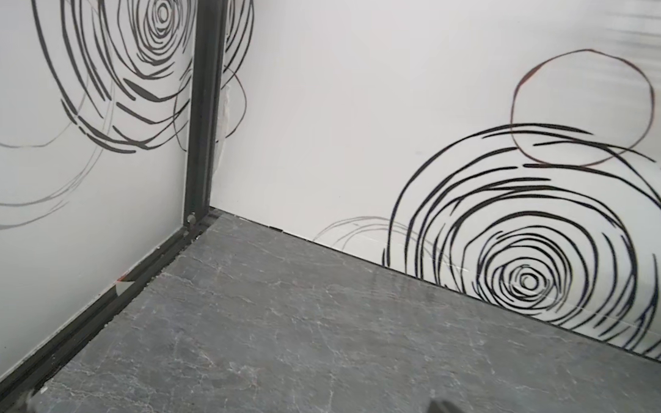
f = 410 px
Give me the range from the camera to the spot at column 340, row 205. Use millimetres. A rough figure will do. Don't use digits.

five hundred eighty-six millimetres

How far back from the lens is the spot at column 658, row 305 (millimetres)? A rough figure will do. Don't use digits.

five hundred fifty-five millimetres

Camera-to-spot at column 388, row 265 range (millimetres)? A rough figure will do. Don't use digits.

five hundred ninety-five millimetres

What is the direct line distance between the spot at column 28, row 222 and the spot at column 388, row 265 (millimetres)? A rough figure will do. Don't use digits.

four hundred forty-two millimetres

